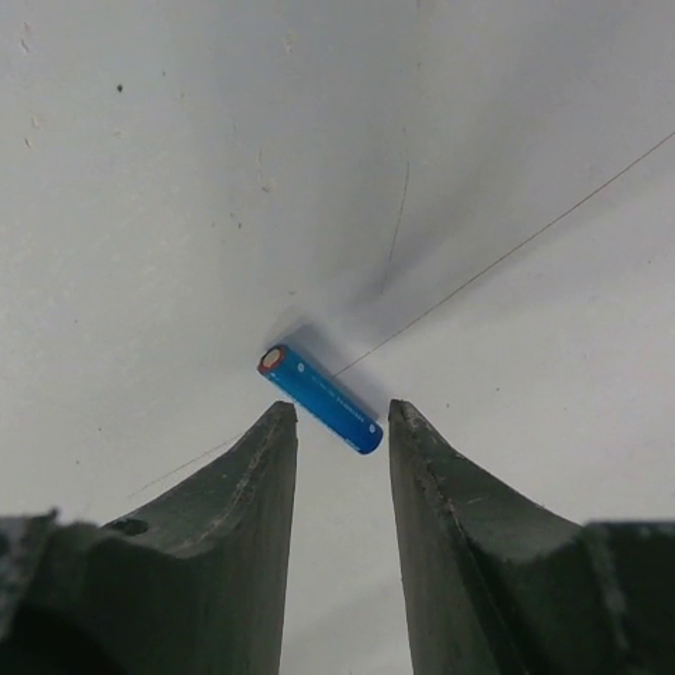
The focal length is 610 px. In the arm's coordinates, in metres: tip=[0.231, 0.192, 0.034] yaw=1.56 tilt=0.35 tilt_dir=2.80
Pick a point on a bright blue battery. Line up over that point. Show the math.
Bright blue battery: at (287, 369)
Where the gripper would land: (331, 355)
Error right in the picture: about -0.012 m
Error up in the picture: about 0.001 m
Picture right, in the arm's axes = (cos(yaw), sin(yaw)) = (cos(1.56), sin(1.56)) = (0.011, 1.000)
Picture up, in the arm's axes = (-sin(yaw), cos(yaw)) = (-1.000, 0.011)
Move = error right * picture right + error up * picture up = -0.012 * (0.011, 1.000) + 0.001 * (-1.000, 0.011) = (-0.001, -0.012) m
New position = tip + move = (0.231, 0.192) + (-0.001, -0.012) = (0.230, 0.180) m
Distance to move = sqrt((-0.001)^2 + (-0.012)^2) = 0.012 m
Lined up before the move (within 0.02 m)? 0.012 < 0.02, so yes
